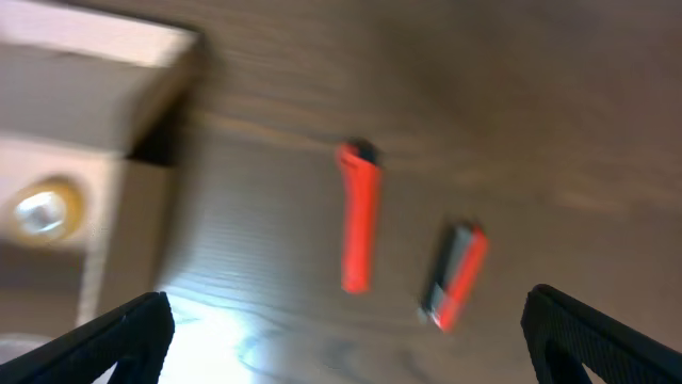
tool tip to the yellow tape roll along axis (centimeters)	21.4
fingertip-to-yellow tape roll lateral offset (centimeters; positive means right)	-28.0
